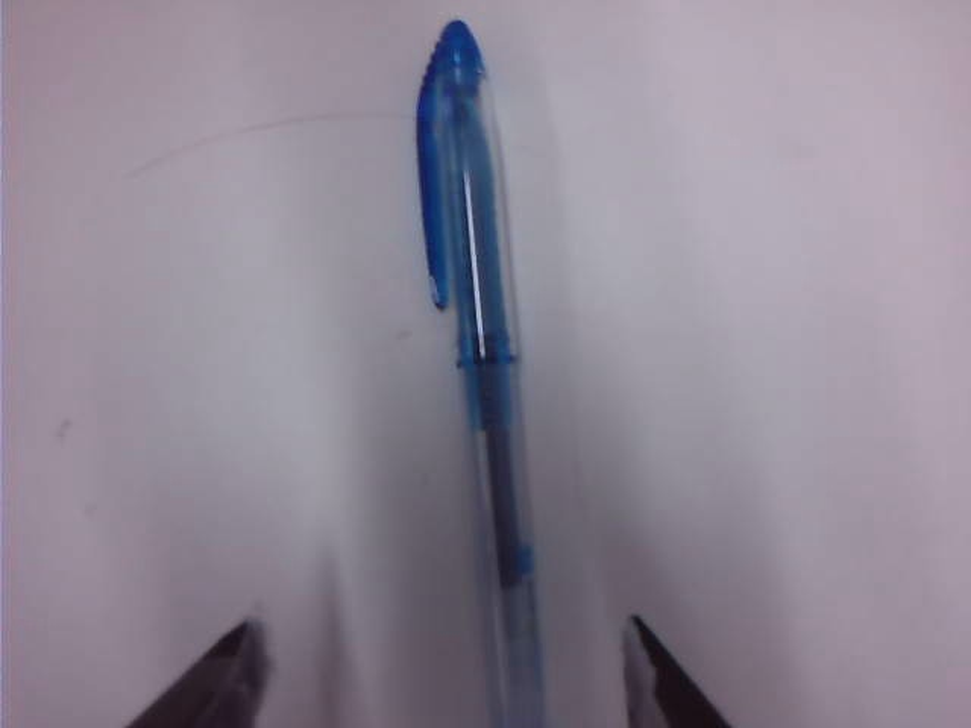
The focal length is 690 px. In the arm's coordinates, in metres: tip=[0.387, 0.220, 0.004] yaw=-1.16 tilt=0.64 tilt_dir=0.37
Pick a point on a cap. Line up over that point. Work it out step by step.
Cap: at (463, 199)
Where the gripper would land: (448, 558)
Error right in the image ≈ 0.001 m
Error up in the image ≈ 0.074 m
Image right, in the arm's axes = (cos(yaw), sin(yaw)) = (cos(-1.16), sin(-1.16)) = (0.399, -0.917)
Image up, in the arm's axes = (-sin(yaw), cos(yaw)) = (0.917, 0.399)
Move = error right × image right + error up × image up = 0.001 × (0.399, -0.917) + 0.074 × (0.917, 0.399) = (0.068, 0.029) m
Goal = tip + move = (0.387, 0.220) + (0.068, 0.029) = (0.455, 0.249) m
Length of the move = √(0.068² + 0.029²) = 0.074 m
Lined up to begin with (within 0.02 m)? 0.074 ≥ 0.02, so no
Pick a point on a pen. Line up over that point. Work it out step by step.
Pen: at (493, 457)
Where the gripper would land: (448, 558)
Error right in the image ≈ 0.008 m
Error up in the image ≈ 0.021 m
Image right, in the arm's axes = (cos(yaw), sin(yaw)) = (cos(-1.16), sin(-1.16)) = (0.399, -0.917)
Image up, in the arm's axes = (-sin(yaw), cos(yaw)) = (0.917, 0.399)
Move = error right × image right + error up × image up = 0.008 × (0.399, -0.917) + 0.021 × (0.917, 0.399) = (0.022, 0.001) m
Goal = tip + move = (0.387, 0.220) + (0.022, 0.001) = (0.409, 0.221) m
Length of the move = √(0.022² + 0.001²) = 0.022 m
Lined up to begin with (within 0.02 m)? 0.022 ≥ 0.02, so no
